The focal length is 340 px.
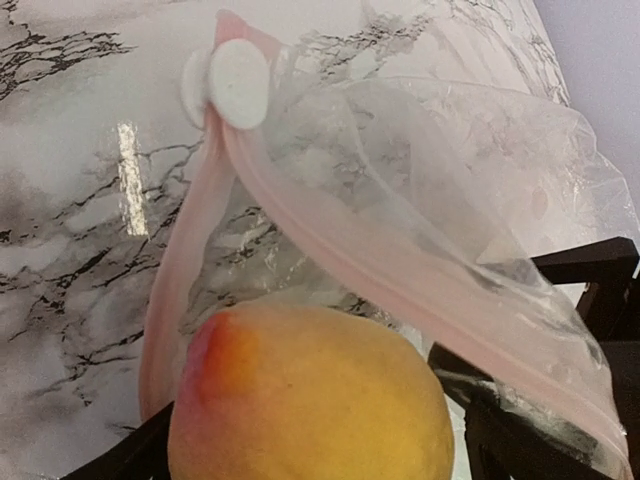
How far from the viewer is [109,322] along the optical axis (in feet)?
0.297

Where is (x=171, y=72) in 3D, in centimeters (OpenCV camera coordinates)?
(-5.7, -6.4, 10.4)

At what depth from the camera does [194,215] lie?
0.108 meters

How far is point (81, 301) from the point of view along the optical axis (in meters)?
0.086

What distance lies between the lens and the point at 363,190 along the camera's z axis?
148 mm

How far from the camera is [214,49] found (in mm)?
113

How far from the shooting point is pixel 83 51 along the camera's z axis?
0.085 meters

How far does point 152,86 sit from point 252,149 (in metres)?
0.045

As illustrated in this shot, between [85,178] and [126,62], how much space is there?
0.045m

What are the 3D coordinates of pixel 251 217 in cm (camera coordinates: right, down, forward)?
(-2.7, -1.1, 12.0)

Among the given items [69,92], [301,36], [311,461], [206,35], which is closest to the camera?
[311,461]

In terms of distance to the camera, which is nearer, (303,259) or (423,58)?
(303,259)

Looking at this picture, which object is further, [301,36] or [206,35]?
[301,36]

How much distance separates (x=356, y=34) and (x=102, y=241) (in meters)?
0.153

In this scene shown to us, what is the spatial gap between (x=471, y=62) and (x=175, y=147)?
0.225m

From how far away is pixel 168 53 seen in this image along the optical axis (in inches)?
4.05

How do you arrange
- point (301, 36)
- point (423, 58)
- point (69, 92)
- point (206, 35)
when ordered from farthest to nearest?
point (423, 58), point (301, 36), point (206, 35), point (69, 92)

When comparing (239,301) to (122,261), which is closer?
(122,261)

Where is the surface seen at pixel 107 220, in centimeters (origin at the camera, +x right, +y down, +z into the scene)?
(-7.0, -0.8, 9.2)

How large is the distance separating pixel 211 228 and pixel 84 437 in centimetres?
8.7

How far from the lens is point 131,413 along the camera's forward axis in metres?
0.091

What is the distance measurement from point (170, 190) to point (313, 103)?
2.80 inches

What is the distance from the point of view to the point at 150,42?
9.9cm
